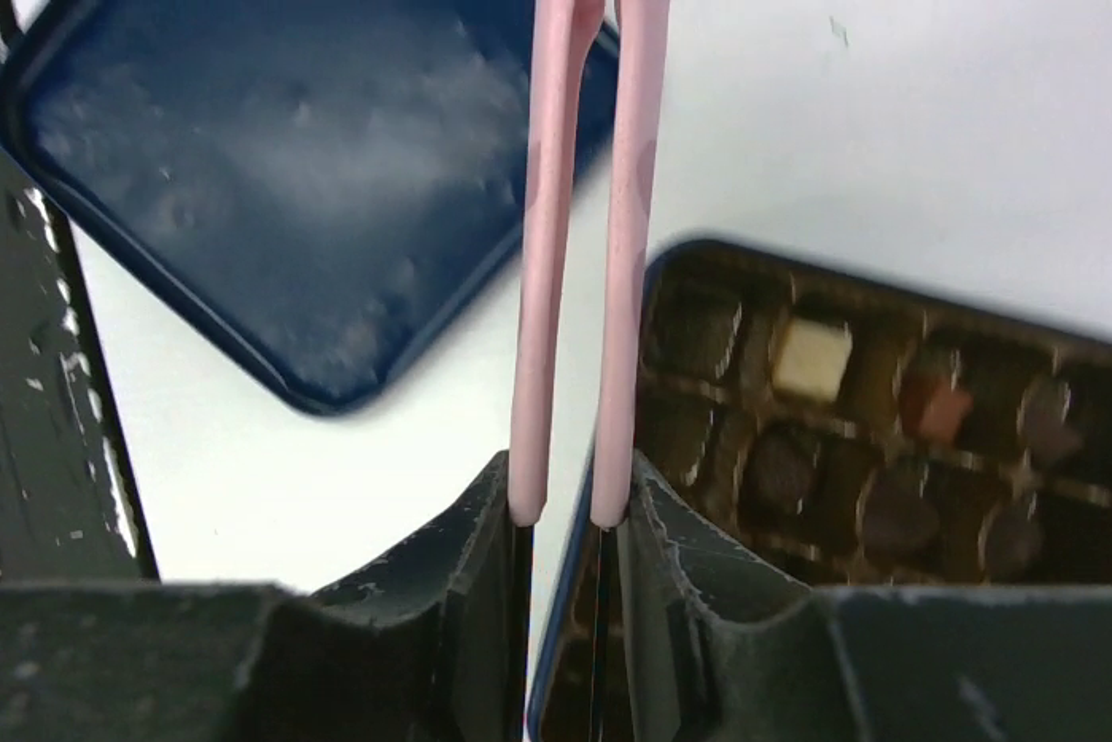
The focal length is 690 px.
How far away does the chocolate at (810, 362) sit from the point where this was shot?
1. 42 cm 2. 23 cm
2. 23 cm
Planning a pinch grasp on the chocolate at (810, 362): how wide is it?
2 cm
